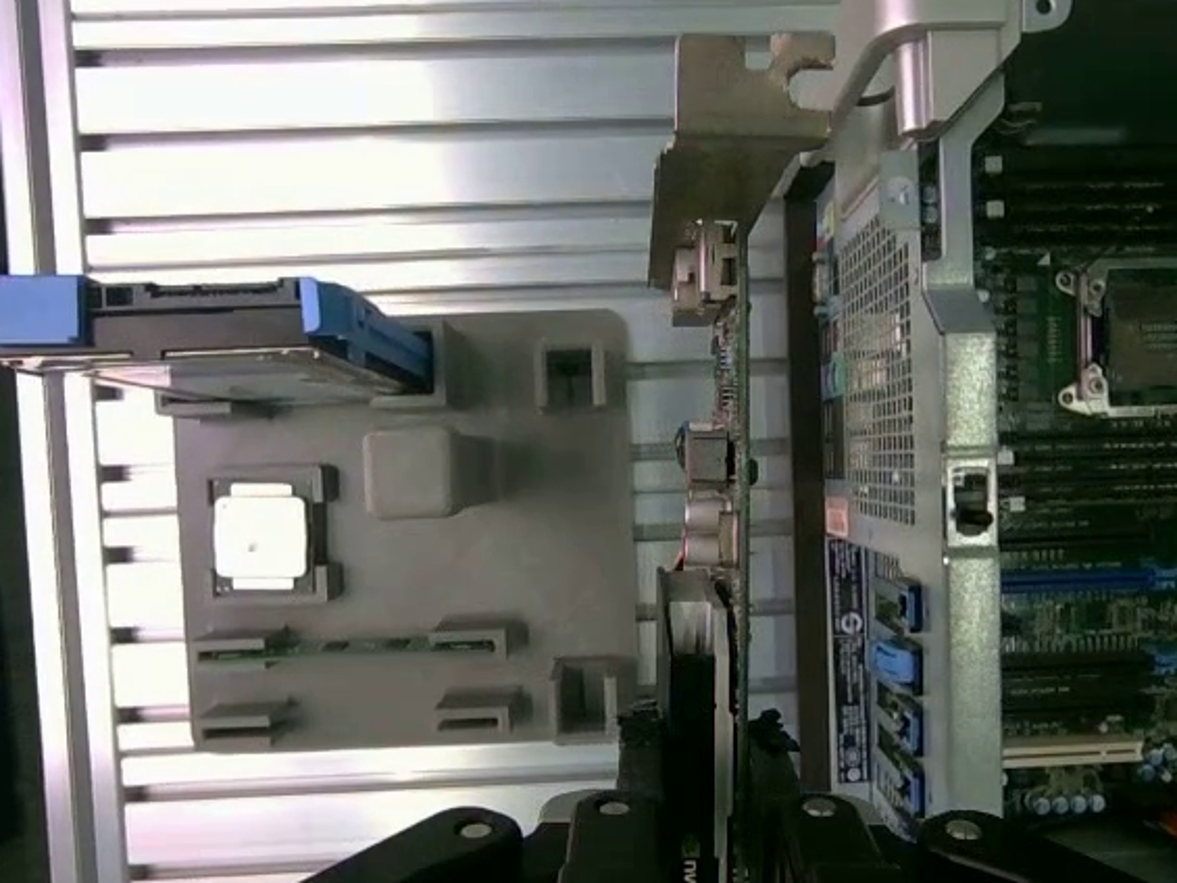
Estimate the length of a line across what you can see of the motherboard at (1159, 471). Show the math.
True size ≈ 30.3 cm
Edge pixels: (1151, 149), (1167, 782)
Size in the image = √((1167 − 1151)² + (782 − 149)²) = 633 px
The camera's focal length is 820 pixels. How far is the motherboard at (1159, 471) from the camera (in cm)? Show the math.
Distance = focal length × true size ÷ size in the image = 820 × 30.3 ÷ 633 = 39.3 cm
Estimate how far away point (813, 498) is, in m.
0.39
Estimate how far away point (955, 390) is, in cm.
24.0
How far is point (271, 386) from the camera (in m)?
0.32
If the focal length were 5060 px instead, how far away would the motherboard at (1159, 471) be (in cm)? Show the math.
Distance = focal length × true size ÷ size in the image = 5060 × 30.3 ÷ 633 = 242.2 cm
